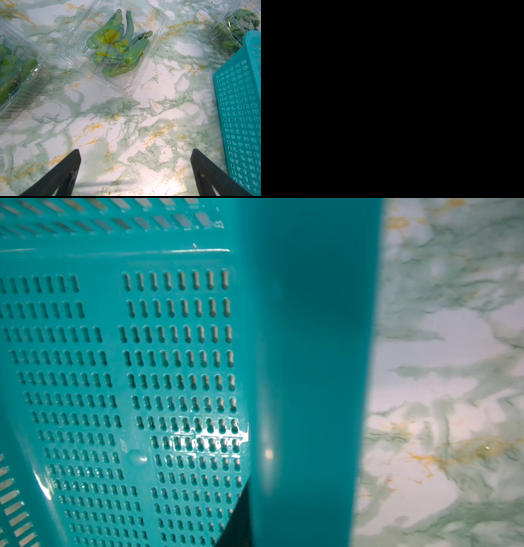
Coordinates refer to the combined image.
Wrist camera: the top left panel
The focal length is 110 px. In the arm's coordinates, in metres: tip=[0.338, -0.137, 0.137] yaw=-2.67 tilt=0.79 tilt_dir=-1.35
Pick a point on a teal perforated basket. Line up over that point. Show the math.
Teal perforated basket: pixel (253, 101)
Spot straight below the gripper: (117, 140)
Offset right in the picture ≈ 0.212 m
Offset up in the picture ≈ 0.060 m
Picture right, in the arm's axes = (cos(yaw), sin(yaw)) = (cos(-2.67), sin(-2.67)) = (-0.891, -0.454)
Picture up, in the arm's axes = (-sin(yaw), cos(yaw)) = (0.454, -0.891)
Move = offset right × picture right + offset up × picture up = 0.212 × (-0.891, -0.454) + 0.060 × (0.454, -0.891) = (-0.162, -0.150) m
Target = tip + move = (0.338, -0.137) + (-0.162, -0.150) = (0.176, -0.287) m
Distance to move = √((-0.162)² + (-0.150)²) = 0.221 m
Lined up before moving (within 0.02 m)? 0.221 ≥ 0.02, so no
